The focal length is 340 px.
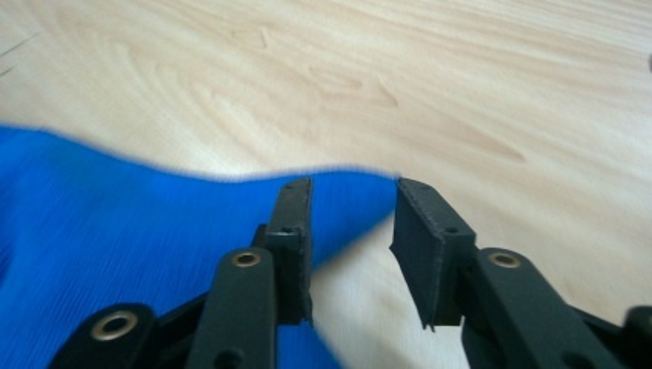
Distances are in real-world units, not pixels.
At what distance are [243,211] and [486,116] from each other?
0.457 ft

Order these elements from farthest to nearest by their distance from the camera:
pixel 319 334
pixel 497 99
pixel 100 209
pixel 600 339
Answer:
1. pixel 497 99
2. pixel 100 209
3. pixel 319 334
4. pixel 600 339

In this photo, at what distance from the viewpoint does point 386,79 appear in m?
0.202

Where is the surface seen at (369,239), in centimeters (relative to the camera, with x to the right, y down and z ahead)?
(2.0, 2.5, 15.3)

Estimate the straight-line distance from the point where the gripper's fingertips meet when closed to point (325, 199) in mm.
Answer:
43

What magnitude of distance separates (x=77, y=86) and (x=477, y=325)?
266mm

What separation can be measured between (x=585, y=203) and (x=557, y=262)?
0.034m

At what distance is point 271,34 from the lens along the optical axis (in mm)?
231

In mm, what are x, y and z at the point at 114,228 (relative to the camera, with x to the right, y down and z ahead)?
(-100, 21, 158)

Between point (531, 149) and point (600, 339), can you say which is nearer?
point (600, 339)

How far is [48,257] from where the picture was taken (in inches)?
5.96

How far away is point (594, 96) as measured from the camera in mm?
184

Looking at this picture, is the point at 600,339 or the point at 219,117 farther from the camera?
the point at 219,117

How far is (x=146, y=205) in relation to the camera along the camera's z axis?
0.167 metres

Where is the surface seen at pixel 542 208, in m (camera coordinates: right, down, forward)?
(0.102, 0.011, 0.156)

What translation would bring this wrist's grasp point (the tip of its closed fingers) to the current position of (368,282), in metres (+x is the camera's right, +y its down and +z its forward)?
(0.010, 0.036, 0.033)

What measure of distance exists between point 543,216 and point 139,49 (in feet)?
0.883

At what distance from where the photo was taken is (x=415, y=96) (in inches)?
7.64

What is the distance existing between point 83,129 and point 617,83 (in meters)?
0.313

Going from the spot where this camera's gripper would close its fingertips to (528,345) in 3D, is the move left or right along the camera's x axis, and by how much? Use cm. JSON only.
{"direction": "right", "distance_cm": 2.0}

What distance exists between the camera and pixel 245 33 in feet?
0.766

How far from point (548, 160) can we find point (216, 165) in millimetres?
172

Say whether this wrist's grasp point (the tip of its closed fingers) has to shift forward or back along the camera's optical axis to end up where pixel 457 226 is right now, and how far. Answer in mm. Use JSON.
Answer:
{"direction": "back", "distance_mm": 39}

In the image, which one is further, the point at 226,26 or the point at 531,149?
the point at 226,26

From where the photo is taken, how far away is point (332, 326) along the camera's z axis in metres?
0.138

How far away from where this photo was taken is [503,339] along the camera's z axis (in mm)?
53

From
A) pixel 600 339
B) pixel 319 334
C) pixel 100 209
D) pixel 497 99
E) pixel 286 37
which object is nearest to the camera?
pixel 600 339
